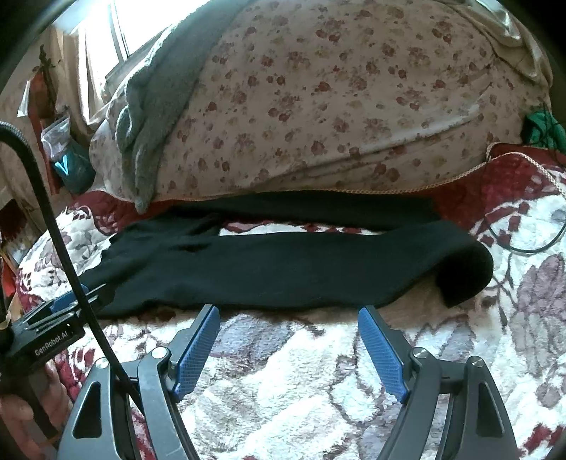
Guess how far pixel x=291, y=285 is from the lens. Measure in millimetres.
About 205 millimetres.

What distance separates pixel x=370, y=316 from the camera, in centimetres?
About 9.8 centimetres.

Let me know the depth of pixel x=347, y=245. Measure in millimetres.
About 238 millimetres.

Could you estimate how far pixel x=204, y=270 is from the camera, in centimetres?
About 24.7 centimetres.

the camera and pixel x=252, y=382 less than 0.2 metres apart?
Yes.

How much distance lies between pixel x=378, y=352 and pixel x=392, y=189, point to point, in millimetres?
About 351 millimetres.

